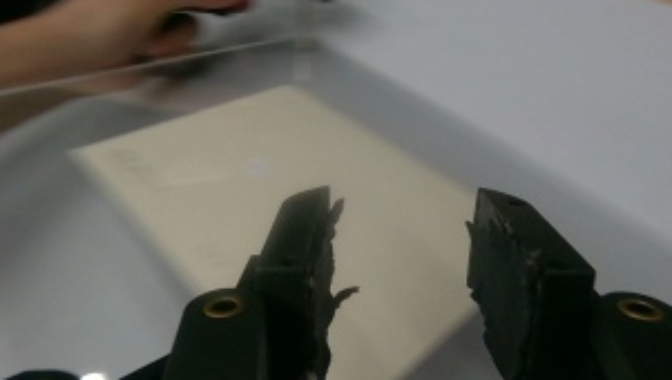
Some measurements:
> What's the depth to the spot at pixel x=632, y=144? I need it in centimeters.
Roughly 26.0 cm.
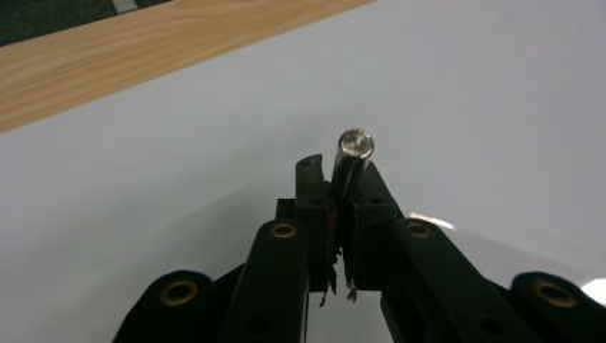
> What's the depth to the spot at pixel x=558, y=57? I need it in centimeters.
Roughly 23.7 cm.
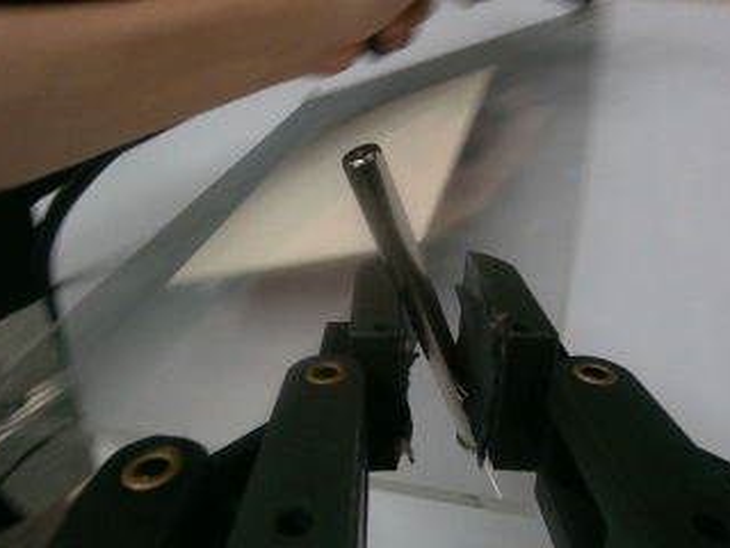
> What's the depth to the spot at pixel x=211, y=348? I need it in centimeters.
Roughly 25.8 cm.
